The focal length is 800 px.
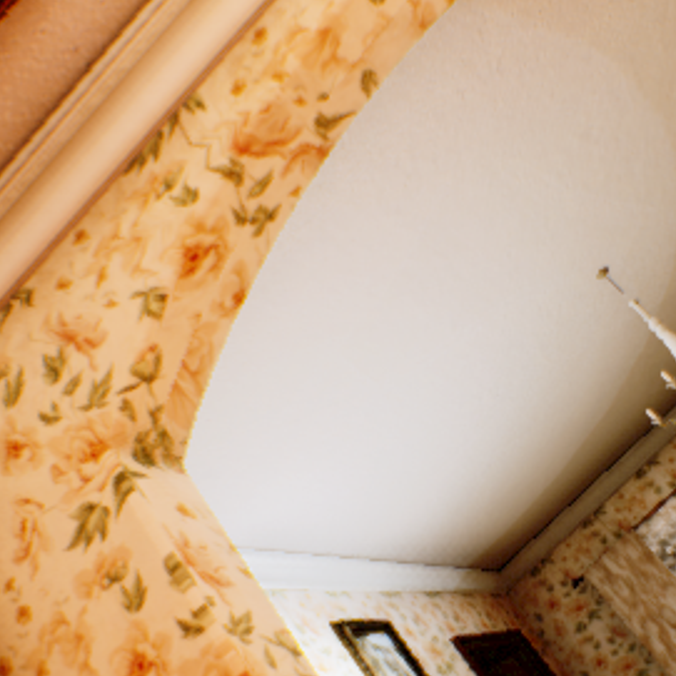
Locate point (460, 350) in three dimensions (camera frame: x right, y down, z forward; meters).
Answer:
(0.77, 0.09, 4.89)

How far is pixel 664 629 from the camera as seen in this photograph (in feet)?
24.4

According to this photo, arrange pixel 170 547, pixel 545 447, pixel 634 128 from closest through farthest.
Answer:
pixel 170 547 < pixel 634 128 < pixel 545 447

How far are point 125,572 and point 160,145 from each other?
124 centimetres

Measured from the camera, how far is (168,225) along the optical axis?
2520 millimetres

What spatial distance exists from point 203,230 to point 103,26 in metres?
0.65

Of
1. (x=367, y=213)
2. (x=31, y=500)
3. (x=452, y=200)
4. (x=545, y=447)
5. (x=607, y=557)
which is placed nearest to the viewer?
(x=31, y=500)

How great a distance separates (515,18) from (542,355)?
2690mm

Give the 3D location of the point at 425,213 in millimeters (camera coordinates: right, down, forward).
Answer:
(439, -570, 3876)

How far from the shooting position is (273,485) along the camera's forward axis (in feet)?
15.7

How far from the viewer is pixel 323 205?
11.5 feet

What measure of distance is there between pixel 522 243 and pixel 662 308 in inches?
90.5

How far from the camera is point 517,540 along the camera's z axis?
27.1 feet

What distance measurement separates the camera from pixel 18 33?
8.33ft

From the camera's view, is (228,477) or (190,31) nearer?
(190,31)

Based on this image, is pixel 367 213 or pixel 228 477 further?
pixel 228 477

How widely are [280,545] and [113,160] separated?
3.30m

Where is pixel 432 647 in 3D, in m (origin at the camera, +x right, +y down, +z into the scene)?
(0.75, 2.48, 6.11)

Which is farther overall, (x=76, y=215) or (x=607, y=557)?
(x=607, y=557)

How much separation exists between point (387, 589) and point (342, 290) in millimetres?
3338

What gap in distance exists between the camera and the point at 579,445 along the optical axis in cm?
728

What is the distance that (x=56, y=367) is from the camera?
260 centimetres

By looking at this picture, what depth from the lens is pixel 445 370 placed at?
16.3ft
